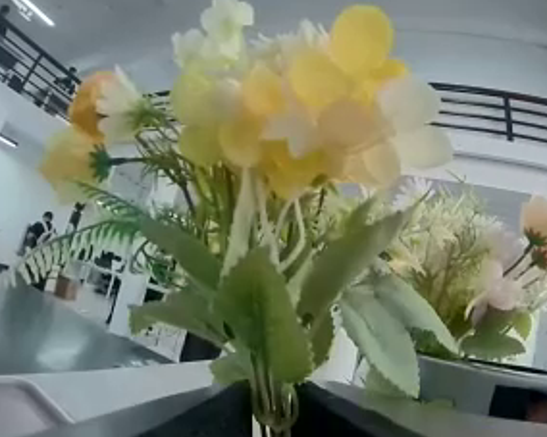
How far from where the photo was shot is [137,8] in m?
4.524

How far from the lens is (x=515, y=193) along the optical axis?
2089 millimetres

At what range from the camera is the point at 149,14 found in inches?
184.37

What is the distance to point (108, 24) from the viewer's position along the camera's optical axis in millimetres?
4794

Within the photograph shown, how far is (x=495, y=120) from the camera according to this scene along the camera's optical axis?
2433mm

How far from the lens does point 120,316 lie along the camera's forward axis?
9.210 feet

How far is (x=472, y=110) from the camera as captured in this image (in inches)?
100.29

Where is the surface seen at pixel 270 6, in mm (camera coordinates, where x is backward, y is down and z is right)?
(-3991, -3282, -28)

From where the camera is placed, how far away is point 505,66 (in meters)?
2.830

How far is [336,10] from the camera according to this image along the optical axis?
11.940 feet

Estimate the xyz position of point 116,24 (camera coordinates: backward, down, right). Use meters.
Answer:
(-4.838, -3.954, -3.083)

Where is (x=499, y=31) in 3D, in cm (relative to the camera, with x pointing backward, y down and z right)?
(-281.6, -239.9, 283.2)
